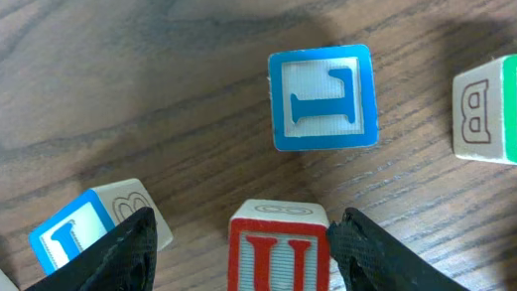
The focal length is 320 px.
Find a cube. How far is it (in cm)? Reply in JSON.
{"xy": [505, 105], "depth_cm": 8.8}
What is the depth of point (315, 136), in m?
0.095
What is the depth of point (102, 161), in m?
0.138
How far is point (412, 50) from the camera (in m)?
0.121
